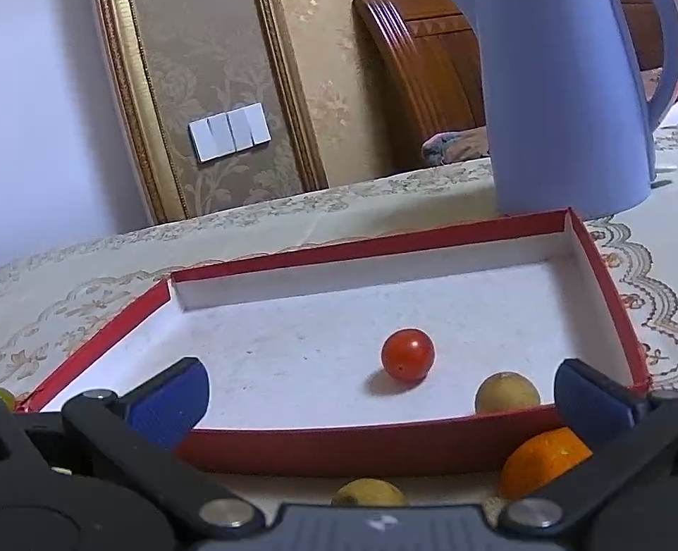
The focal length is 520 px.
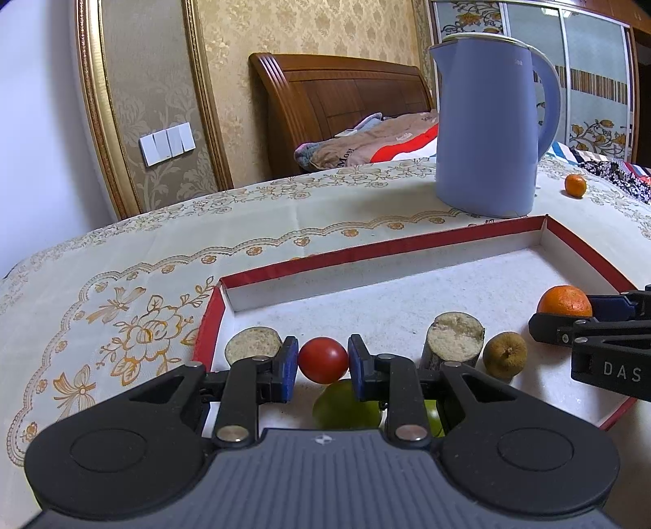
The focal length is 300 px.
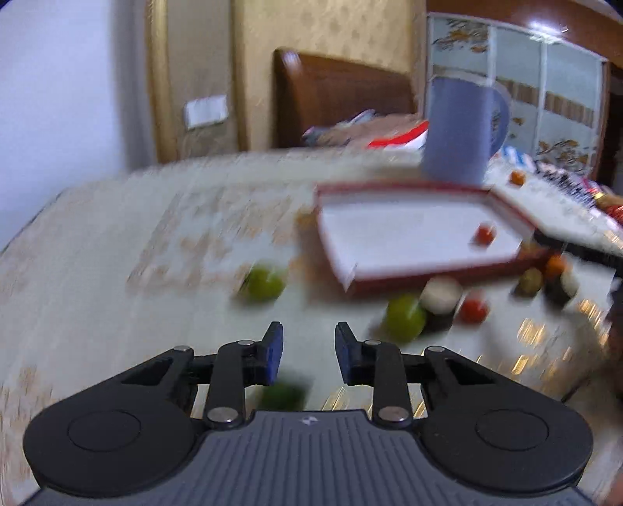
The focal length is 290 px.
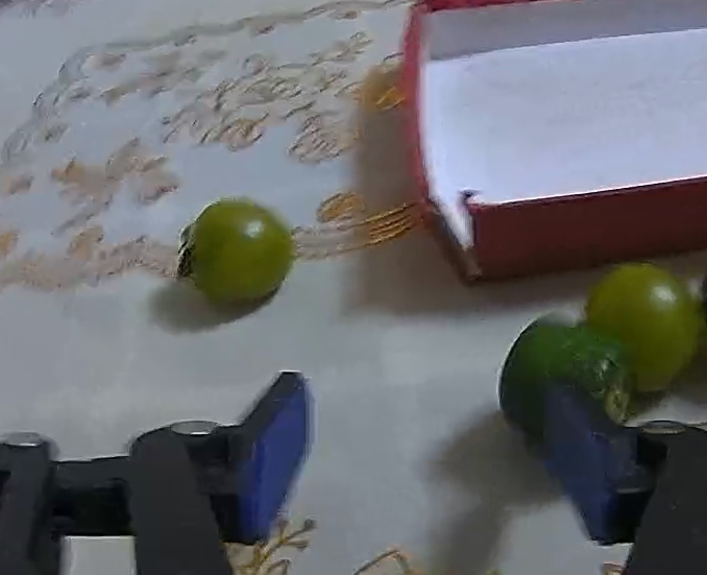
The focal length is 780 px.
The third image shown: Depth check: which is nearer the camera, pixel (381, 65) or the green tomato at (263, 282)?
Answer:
green tomato at (263, 282)
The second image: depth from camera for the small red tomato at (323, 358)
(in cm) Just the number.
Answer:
13.5
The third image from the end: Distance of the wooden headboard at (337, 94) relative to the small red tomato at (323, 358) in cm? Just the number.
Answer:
141.4
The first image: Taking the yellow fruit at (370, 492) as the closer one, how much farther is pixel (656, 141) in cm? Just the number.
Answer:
38.3
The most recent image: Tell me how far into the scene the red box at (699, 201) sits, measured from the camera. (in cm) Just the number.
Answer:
22.1
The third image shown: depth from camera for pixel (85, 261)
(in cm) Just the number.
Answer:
30.9
